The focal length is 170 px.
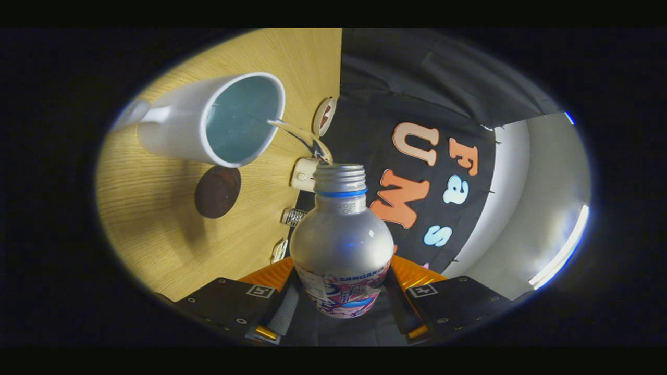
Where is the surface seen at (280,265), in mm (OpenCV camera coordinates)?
(-46, 68, 114)

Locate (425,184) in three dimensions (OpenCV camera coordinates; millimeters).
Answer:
(475, -39, 823)

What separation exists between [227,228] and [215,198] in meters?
0.090

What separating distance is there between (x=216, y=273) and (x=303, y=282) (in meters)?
0.277

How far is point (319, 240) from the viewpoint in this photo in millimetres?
91

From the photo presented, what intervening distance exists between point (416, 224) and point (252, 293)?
93.6 cm

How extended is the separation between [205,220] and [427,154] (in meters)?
0.963

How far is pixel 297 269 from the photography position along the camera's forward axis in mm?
99

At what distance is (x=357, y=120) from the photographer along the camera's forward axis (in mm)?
817

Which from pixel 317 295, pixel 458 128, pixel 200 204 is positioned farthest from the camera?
pixel 458 128

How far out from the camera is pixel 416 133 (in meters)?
0.797

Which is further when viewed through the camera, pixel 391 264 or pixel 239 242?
pixel 239 242

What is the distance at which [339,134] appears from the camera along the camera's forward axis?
835 mm

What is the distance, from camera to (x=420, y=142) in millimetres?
803

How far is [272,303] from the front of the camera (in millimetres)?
61

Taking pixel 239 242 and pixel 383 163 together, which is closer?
pixel 239 242

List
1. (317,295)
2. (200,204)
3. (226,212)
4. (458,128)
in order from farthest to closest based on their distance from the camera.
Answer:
1. (458,128)
2. (226,212)
3. (200,204)
4. (317,295)

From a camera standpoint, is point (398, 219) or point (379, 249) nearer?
point (379, 249)

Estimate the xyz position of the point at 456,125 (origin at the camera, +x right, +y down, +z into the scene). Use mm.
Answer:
(733, -461, 772)

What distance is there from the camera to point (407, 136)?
80.3cm

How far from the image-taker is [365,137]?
32.77 inches

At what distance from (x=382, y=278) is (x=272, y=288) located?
0.245 feet

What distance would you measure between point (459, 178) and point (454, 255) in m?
0.605
